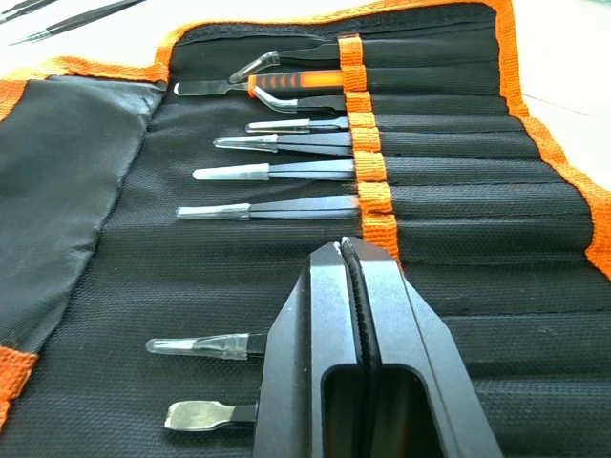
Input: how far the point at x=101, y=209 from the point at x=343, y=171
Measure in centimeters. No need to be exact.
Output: 8 cm.
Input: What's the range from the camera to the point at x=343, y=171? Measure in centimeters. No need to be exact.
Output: 13 cm.
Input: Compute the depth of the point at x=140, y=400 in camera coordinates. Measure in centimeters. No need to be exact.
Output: 9 cm.
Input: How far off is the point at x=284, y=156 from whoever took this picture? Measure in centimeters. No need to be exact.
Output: 15 cm.
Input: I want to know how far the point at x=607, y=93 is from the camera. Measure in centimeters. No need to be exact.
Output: 16 cm.
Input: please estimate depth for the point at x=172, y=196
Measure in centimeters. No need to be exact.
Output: 13 cm.
